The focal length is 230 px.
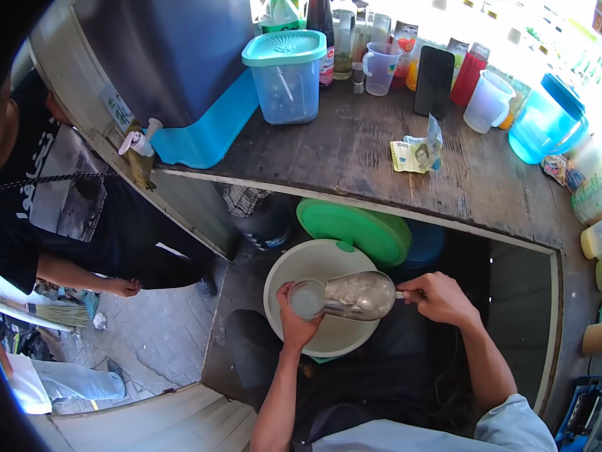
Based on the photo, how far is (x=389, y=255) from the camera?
0.610 meters

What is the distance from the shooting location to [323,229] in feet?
2.331

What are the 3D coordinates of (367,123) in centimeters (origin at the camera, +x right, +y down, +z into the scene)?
(12.5, -20.1, 40.9)

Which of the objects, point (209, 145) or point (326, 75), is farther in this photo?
point (326, 75)

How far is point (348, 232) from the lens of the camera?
2.101 feet

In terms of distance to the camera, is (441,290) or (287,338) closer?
(441,290)

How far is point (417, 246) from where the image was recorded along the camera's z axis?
763mm

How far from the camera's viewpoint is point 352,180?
357 millimetres

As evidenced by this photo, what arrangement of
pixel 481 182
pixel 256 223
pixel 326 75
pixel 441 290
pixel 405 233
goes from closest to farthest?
1. pixel 441 290
2. pixel 481 182
3. pixel 326 75
4. pixel 405 233
5. pixel 256 223

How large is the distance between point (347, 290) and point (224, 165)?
1.087ft

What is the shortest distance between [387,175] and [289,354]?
1.292 feet

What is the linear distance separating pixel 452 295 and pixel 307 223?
1.662 ft

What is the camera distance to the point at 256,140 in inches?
16.36

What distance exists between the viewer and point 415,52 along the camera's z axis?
14.52 inches

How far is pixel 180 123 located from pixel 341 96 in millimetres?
345

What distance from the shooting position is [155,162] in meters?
0.426

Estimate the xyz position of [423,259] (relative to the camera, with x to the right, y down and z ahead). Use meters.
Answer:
(0.415, 0.115, 0.705)

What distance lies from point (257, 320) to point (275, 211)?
474mm

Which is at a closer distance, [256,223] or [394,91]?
[394,91]

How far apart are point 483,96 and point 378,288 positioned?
0.470 meters

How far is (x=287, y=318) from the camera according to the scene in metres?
0.447

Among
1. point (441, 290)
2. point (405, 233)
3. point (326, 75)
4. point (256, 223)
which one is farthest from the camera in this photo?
point (256, 223)

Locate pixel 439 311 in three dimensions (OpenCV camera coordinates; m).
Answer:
(0.200, 0.128, 0.279)
